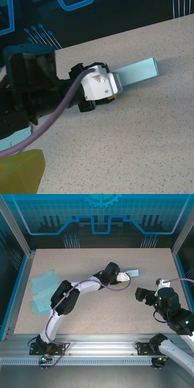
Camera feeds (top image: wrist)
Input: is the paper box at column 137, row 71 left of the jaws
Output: No.
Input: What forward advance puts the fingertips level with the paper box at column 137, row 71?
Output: 317 mm.
